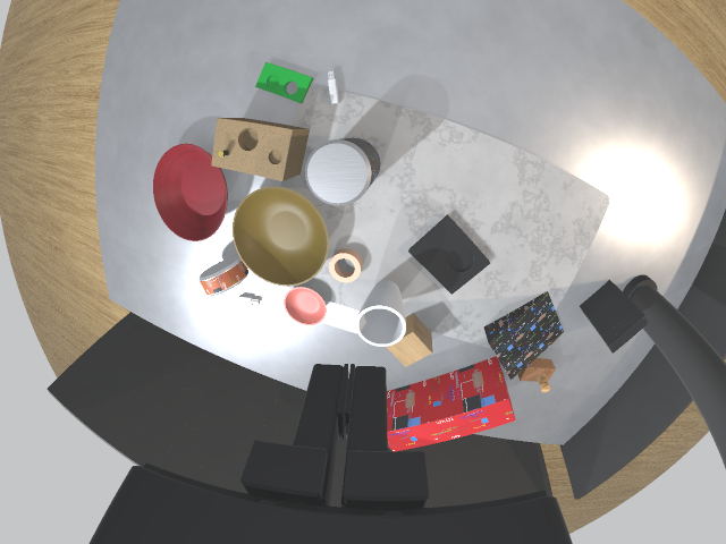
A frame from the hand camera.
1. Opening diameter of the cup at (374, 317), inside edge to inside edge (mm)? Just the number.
60
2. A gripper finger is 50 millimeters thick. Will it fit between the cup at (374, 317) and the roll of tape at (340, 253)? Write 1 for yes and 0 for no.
0
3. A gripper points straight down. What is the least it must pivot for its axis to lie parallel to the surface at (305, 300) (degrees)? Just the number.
90
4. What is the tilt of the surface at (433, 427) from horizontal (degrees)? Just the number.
2
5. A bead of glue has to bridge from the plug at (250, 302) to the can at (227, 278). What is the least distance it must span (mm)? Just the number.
40
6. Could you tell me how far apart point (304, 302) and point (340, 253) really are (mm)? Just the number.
126
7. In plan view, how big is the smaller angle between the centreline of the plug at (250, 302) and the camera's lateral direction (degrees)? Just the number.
1
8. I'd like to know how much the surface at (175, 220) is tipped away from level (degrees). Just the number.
57
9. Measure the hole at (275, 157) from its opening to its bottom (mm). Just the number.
6
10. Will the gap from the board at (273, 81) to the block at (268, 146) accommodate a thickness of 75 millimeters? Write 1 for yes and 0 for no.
0
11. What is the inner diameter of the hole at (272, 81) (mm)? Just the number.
21
